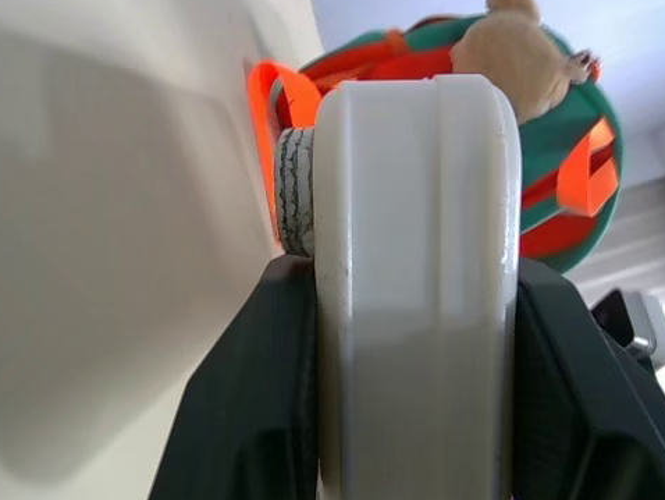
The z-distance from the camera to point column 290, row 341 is 63 mm.
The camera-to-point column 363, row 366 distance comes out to 69 mm.
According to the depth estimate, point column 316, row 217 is 72 mm from the camera.
